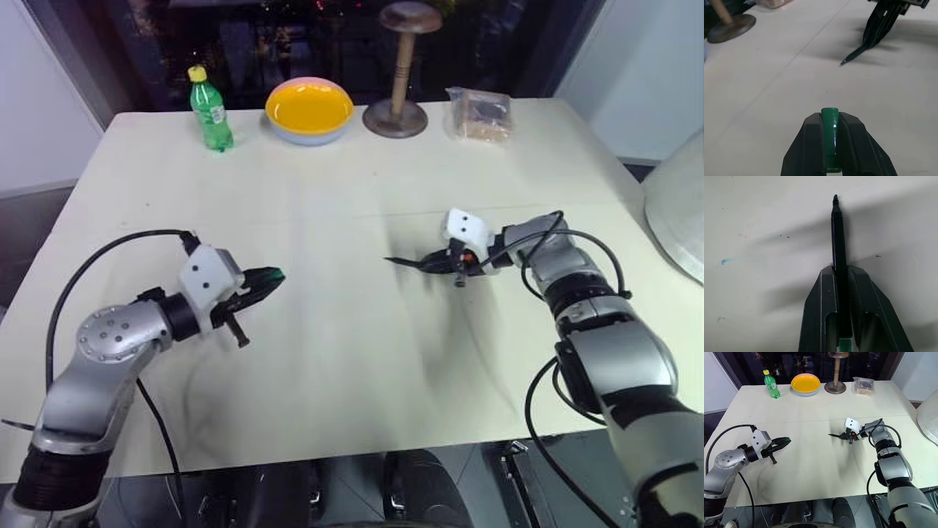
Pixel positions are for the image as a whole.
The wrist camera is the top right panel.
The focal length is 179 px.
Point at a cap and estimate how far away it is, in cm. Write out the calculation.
Pixel: (830, 126)
Edges: (829, 107), (831, 172)
Size in the image = sqrt((831 - 829)^2 + (172 - 107)^2) = 65 px
True size ≈ 3.2 cm
Depth = focal length * true size / size in the image = 179 * 3.2 / 65 = 8.8 cm
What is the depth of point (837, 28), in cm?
39.8
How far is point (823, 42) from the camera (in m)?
0.369
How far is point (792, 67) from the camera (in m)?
0.339
